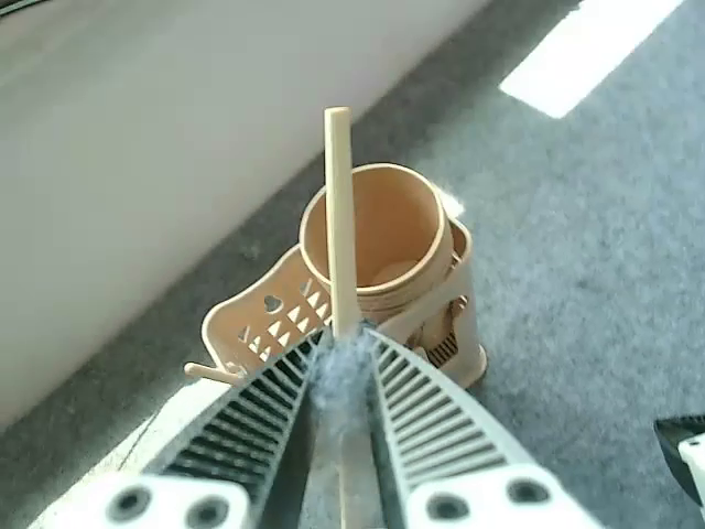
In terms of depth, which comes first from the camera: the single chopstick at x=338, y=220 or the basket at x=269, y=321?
single chopstick

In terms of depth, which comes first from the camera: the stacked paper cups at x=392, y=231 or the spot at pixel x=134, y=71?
stacked paper cups at x=392, y=231

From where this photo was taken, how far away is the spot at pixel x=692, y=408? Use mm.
328

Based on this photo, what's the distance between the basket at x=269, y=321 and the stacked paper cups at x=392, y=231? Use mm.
95

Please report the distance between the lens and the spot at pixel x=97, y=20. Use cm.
35.0

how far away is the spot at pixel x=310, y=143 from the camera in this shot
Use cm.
55.3

